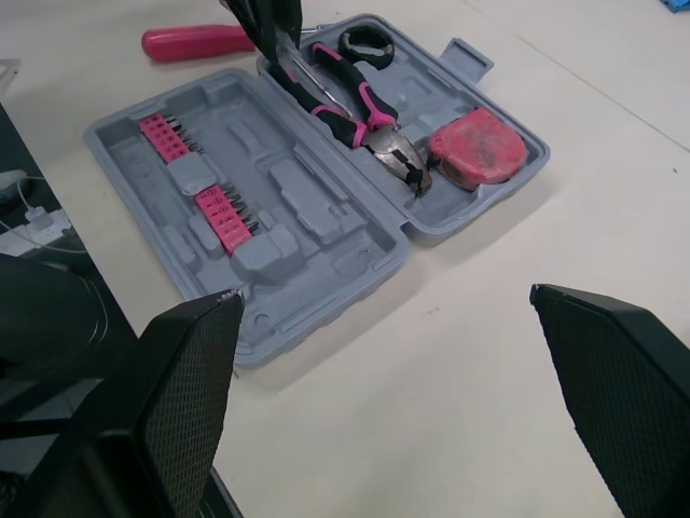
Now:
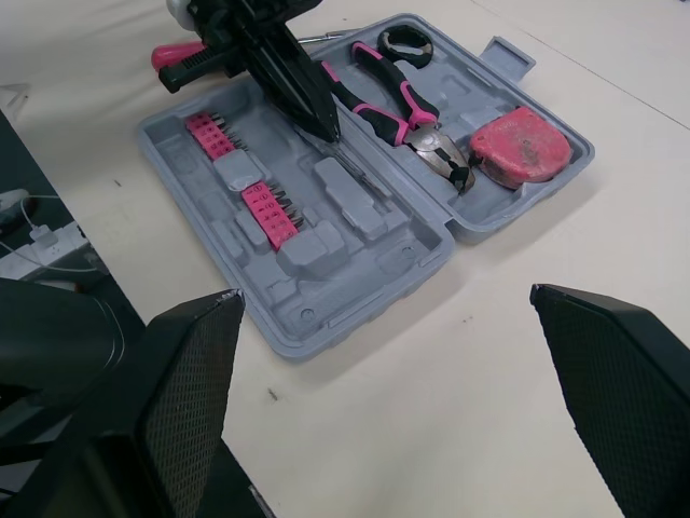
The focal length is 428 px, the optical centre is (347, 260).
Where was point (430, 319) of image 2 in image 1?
[386, 323]
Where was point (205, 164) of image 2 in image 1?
[160, 167]
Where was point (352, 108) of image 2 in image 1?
[310, 110]
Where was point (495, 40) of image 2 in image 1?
[454, 42]
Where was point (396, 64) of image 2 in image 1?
[356, 65]
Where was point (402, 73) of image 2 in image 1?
[362, 75]
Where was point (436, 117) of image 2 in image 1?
[394, 118]
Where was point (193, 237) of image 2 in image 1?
[146, 243]
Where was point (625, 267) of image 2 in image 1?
[579, 266]
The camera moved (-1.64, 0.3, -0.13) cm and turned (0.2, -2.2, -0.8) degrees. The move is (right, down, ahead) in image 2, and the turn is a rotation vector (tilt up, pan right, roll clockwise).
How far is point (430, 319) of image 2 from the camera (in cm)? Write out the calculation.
Match in image 1: (386, 323)
Lens distortion: small
Without the rotation = (386, 323) rotated by (-0.2, 2.2, 0.8) degrees = (402, 325)
Shift in x = 402 - 430 = -28 px
Pixels from centre = 402 - 347 = 55 px
Depth = (focal length * move right - pixels from centre * move ahead) / shift = (428 * (-1.64) - 55 * (-0.13)) / (-28) = (-701.92 - (-7.15)) / (-28) = -694.77 / (-28) = 24.8 cm
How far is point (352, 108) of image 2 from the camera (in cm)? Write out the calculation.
Match in image 1: (310, 110)
Lens distortion: small
Without the rotation = (310, 110) rotated by (-0.2, 2.2, 0.8) degrees = (329, 112)
Shift in x = 329 - 352 = -23 px
Pixels from centre = 329 - 347 = -18 px
Depth = (focal length * move right - pixels from centre * move ahead) / shift = (428 * (-1.64) - (-18) * (-0.13)) / (-23) = (-701.92 - 2.34) / (-23) = -704.26 / (-23) = 30.6 cm
